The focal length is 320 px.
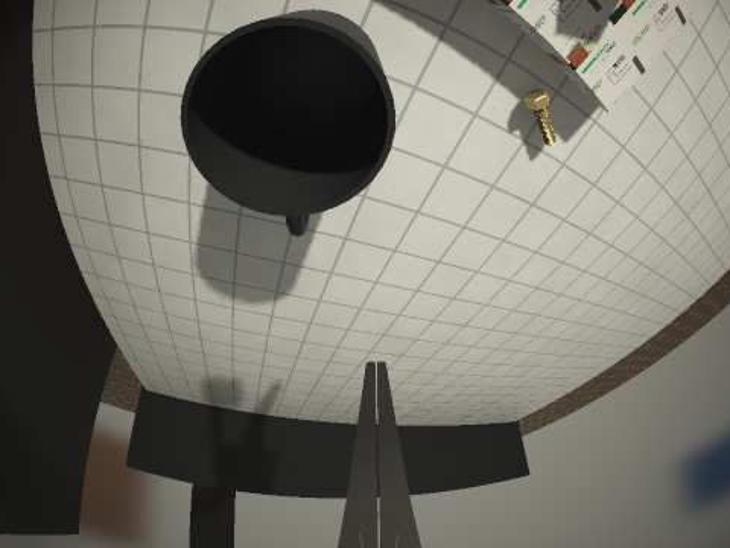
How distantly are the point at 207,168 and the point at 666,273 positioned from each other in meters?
0.56

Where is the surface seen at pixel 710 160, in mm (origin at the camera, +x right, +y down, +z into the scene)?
(377, -126, 189)

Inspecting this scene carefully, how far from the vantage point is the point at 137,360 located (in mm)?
459

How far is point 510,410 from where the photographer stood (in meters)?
0.73

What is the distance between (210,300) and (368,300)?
0.18 m

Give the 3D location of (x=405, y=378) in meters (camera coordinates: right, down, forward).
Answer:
(0.065, 0.171, 0.507)

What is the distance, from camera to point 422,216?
0.26 m

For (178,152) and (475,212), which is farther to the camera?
(475,212)

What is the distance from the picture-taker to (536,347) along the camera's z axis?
46.0cm

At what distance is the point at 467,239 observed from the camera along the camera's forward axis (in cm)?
28.1

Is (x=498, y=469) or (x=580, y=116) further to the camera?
(x=498, y=469)

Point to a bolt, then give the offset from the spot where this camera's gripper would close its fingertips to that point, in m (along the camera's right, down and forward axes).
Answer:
(539, 105), offset (0.108, -0.151, 0.034)

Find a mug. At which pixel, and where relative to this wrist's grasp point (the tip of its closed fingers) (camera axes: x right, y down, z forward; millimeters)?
(289, 114), offset (-54, -142, 52)

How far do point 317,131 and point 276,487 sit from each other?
65.8 cm

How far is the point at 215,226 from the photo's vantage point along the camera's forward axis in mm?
258

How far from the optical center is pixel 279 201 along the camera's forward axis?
0.15m

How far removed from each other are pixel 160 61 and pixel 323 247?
0.662ft

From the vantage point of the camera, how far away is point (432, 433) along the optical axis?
752 mm
